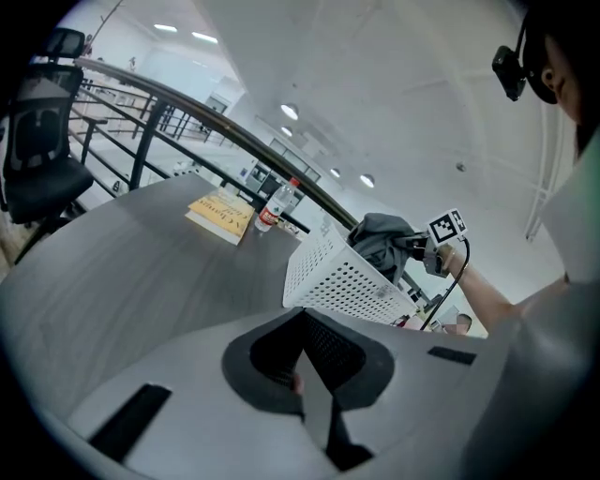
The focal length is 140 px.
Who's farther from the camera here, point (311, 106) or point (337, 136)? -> point (337, 136)
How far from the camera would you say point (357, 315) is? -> about 329 millimetres
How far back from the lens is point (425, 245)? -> about 294 millimetres
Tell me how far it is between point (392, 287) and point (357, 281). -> about 92 millimetres
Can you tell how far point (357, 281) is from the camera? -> about 271 millimetres
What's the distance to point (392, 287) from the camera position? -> about 278 millimetres
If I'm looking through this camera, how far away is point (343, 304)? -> about 306 millimetres
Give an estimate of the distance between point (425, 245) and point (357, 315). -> about 252 millimetres
